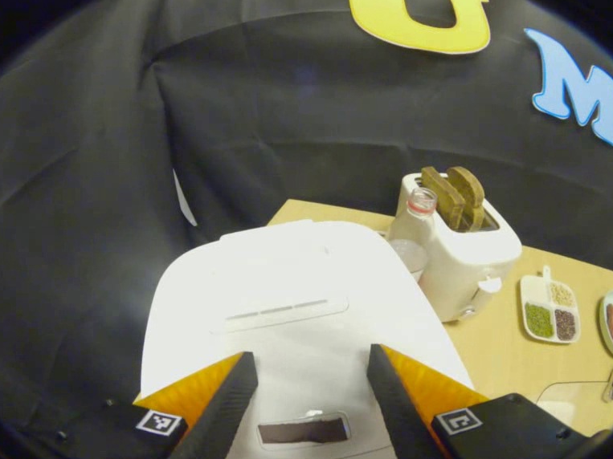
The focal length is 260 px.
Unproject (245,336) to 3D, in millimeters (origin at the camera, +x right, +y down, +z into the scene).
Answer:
(-45, 87, 167)

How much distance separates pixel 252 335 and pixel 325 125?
1.452ft

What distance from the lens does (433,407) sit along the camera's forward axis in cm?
7.1

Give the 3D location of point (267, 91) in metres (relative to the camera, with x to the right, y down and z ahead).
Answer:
(-0.080, -0.318, 0.446)

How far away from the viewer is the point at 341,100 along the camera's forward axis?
424 mm

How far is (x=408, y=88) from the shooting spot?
0.370 metres

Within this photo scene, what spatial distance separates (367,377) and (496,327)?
0.329 m

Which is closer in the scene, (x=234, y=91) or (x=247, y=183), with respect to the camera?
(x=234, y=91)

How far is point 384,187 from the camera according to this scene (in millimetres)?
519

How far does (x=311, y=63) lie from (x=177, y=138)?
15.34 inches

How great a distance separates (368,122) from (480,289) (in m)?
0.376

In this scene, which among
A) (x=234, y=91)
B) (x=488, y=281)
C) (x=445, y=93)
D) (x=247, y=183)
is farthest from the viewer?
(x=247, y=183)

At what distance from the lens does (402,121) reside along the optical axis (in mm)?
417

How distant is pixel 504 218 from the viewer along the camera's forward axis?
0.454m

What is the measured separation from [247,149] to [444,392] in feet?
1.907

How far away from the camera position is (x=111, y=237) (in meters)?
0.486

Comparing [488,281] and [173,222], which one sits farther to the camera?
[173,222]

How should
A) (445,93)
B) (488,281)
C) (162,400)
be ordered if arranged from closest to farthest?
1. (162,400)
2. (488,281)
3. (445,93)

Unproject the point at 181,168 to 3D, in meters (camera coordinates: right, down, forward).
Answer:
(-0.338, -0.193, 0.624)

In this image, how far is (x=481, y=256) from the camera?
249 mm

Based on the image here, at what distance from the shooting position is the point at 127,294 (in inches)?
21.39

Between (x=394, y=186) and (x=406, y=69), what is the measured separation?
0.279 m

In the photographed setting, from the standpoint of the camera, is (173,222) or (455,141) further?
(173,222)
